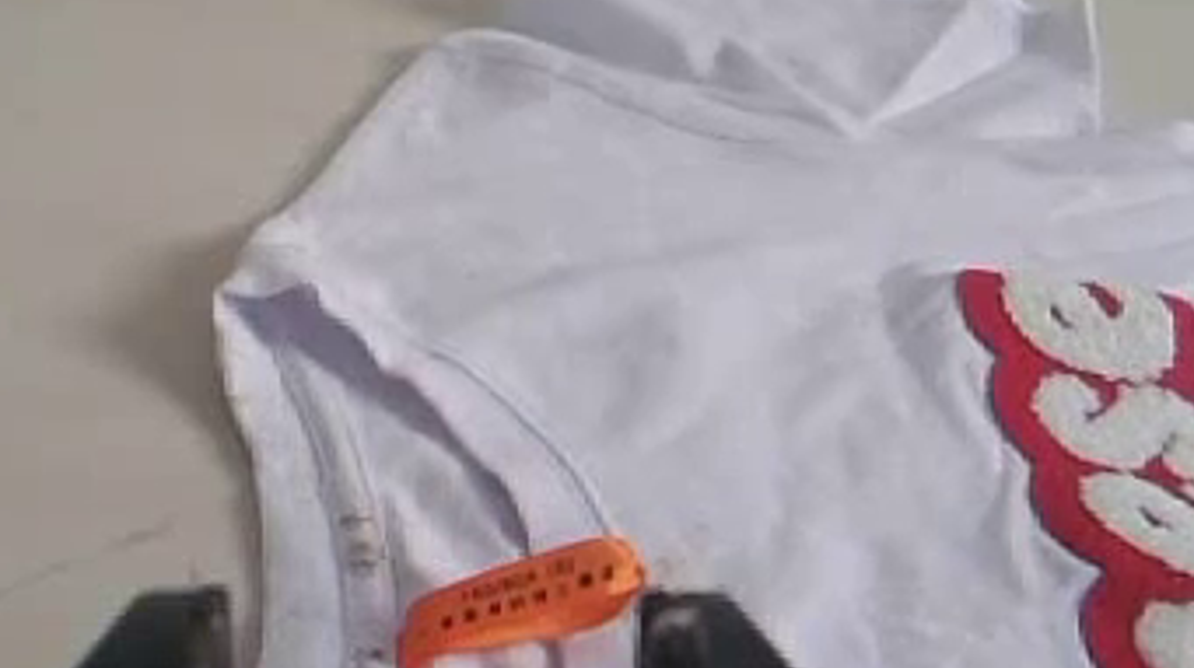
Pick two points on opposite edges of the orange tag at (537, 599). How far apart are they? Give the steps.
True size: about 5.1 cm
Endpoints: (397, 644), (645, 566)
Size in the image = sqrt((645 - 397)^2 + (644 - 566)^2) = 260 px
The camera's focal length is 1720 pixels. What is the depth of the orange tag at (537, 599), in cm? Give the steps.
Distance from the camera = focal length * true size / size in the image = 1720 * 5.1 / 260 = 33.7 cm
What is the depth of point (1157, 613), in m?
0.37
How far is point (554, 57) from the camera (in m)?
0.54
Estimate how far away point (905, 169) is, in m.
0.52
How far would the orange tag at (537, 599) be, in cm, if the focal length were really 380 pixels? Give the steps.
Distance from the camera = focal length * true size / size in the image = 380 * 5.1 / 260 = 7.5 cm
